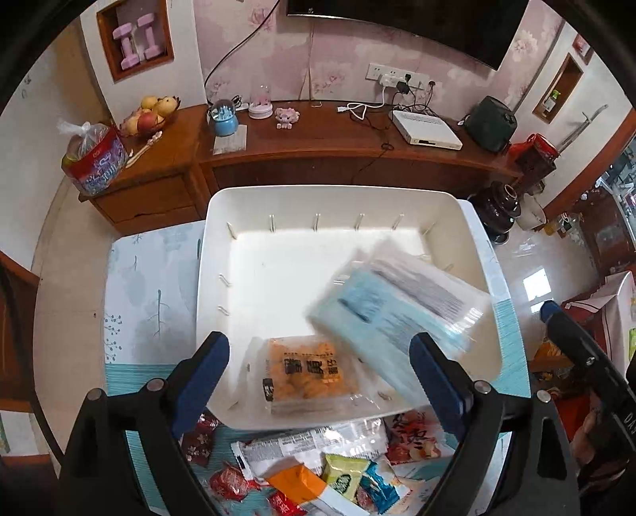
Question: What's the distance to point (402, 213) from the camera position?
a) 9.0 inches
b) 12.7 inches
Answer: b

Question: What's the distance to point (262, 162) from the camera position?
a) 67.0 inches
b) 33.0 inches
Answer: b

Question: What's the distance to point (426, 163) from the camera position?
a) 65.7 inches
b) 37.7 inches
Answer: b

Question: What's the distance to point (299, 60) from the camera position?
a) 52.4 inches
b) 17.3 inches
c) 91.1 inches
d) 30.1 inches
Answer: d

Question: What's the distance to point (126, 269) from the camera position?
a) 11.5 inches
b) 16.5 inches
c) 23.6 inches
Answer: a

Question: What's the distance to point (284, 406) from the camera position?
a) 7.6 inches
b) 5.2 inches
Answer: a

